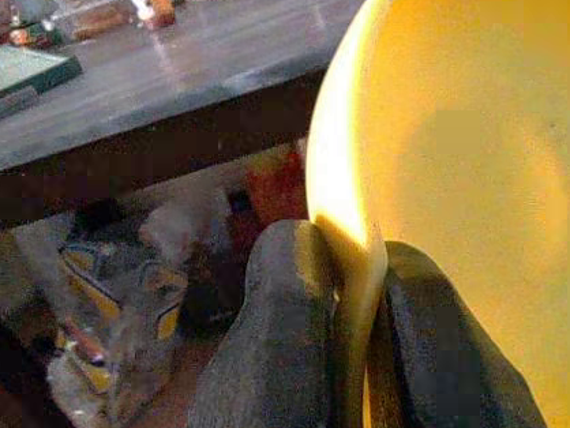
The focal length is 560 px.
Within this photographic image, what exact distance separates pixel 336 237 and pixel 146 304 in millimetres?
1075

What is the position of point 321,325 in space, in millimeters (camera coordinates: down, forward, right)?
(14, 69, 4)

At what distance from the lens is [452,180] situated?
0.149 m

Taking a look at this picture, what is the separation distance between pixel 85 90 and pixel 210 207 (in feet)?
2.004

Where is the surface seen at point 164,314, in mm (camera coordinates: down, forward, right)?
(194, 1082, -233)

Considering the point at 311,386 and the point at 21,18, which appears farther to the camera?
the point at 21,18

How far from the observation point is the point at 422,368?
64 millimetres

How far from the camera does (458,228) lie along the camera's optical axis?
150 mm

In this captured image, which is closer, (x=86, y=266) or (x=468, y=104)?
(x=468, y=104)

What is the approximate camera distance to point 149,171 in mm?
560

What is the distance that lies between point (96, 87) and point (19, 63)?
0.214 metres

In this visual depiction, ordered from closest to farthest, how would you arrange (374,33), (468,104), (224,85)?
1. (374,33)
2. (468,104)
3. (224,85)

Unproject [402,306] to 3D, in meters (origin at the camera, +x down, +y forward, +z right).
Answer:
(0.012, 0.072, 0.015)

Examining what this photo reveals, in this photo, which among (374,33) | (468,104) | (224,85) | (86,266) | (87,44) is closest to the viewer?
(374,33)

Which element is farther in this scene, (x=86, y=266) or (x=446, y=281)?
(x=86, y=266)

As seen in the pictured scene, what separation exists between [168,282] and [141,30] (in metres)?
0.523

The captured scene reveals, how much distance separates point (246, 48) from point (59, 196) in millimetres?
250

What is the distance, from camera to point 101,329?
1100 mm

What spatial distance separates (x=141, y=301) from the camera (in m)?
1.121

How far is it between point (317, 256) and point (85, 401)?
1.155m

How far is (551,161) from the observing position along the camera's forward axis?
15.6cm

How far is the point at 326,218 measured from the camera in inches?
3.53

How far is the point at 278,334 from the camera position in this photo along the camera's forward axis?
0.066m
